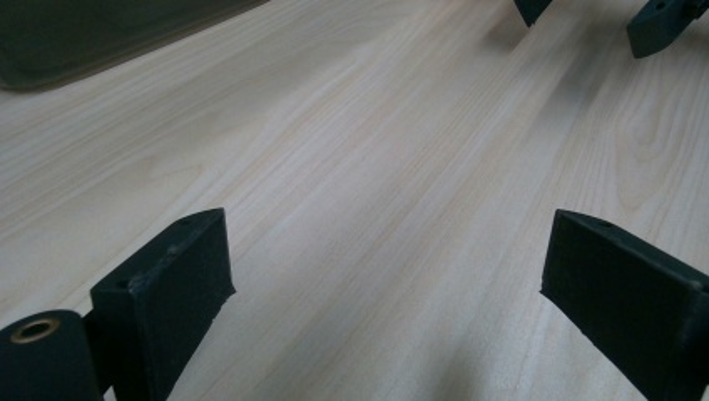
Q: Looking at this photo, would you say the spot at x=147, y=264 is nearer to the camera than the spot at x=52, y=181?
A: yep
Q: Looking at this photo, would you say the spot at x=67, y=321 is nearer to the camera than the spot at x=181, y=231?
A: yep
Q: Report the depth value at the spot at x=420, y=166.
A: 17 cm
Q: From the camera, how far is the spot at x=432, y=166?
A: 17 cm
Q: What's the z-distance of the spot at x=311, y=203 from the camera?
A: 16 cm
